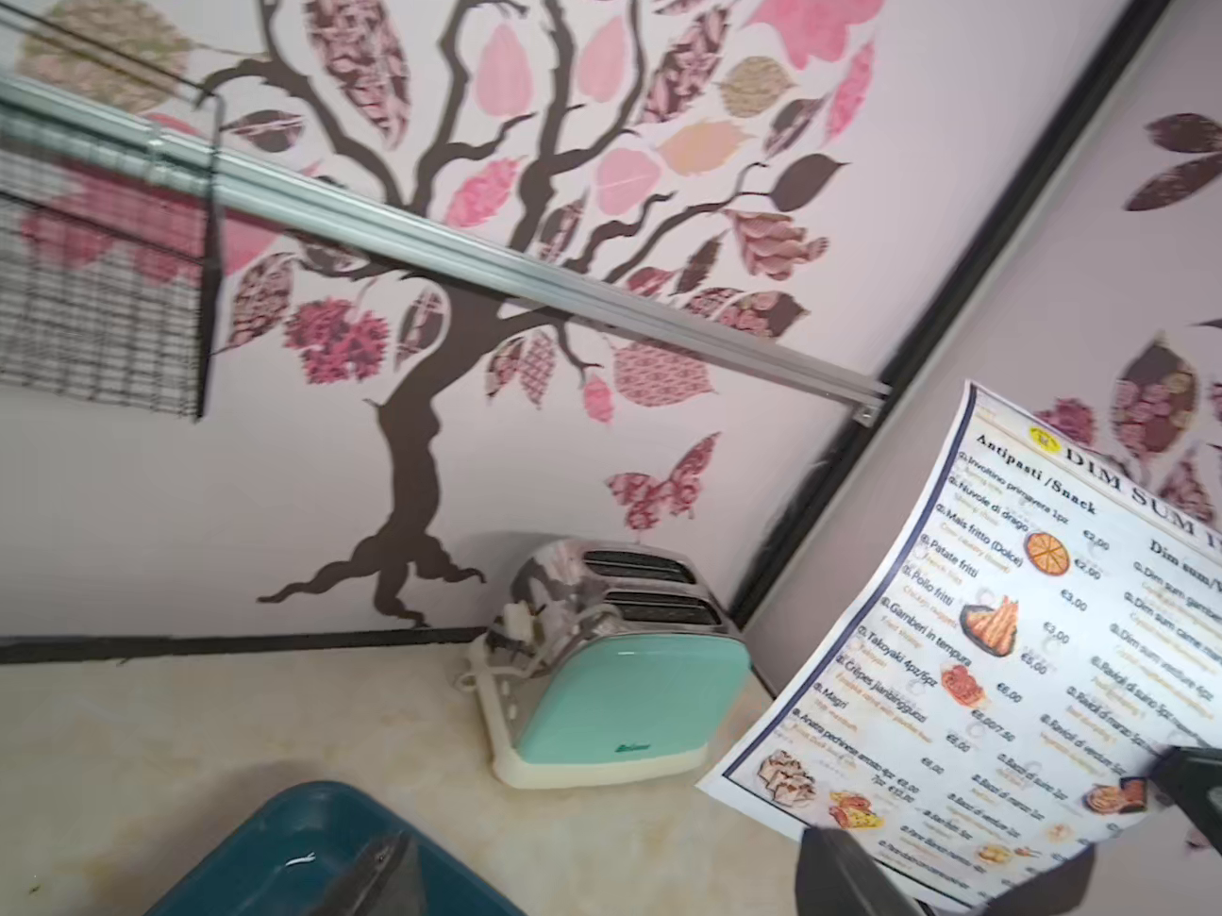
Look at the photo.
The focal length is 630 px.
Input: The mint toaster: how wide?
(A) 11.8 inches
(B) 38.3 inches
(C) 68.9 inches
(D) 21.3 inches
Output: (A) 11.8 inches
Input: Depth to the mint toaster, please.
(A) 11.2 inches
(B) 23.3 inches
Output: (B) 23.3 inches
